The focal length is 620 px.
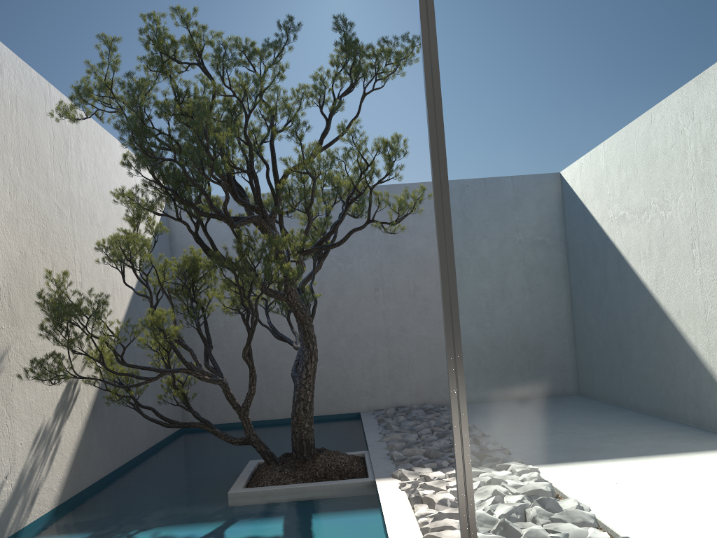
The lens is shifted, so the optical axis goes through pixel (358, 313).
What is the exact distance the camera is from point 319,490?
4.22m

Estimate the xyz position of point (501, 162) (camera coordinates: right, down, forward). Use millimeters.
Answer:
(399, -422, 1724)

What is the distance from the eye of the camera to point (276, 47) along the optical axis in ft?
13.9

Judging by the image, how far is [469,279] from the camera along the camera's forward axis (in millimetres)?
1714

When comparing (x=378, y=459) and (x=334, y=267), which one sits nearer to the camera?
(x=378, y=459)

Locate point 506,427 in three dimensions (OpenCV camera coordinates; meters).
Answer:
(0.41, 0.31, 1.71)

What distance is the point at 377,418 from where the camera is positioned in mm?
6903

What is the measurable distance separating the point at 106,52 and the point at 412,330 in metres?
4.68

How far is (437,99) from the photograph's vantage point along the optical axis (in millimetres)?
1710

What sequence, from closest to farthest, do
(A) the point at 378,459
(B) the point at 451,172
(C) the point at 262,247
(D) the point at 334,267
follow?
(B) the point at 451,172 < (C) the point at 262,247 < (A) the point at 378,459 < (D) the point at 334,267

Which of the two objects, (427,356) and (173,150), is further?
(427,356)

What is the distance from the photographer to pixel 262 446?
4.58 meters

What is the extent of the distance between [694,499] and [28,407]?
12.1 ft

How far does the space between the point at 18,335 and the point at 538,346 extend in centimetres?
335

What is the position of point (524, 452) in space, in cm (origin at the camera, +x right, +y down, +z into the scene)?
(46, 38, 171)

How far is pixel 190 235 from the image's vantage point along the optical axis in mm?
7534

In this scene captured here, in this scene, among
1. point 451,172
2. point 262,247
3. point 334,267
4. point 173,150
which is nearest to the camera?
point 451,172

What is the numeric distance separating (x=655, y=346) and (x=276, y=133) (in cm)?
288

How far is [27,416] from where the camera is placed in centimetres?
386

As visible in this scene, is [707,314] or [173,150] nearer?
[707,314]

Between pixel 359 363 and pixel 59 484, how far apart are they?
3.96 metres

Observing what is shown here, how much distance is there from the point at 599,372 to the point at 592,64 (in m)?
0.86

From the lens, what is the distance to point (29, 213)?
4.08 metres
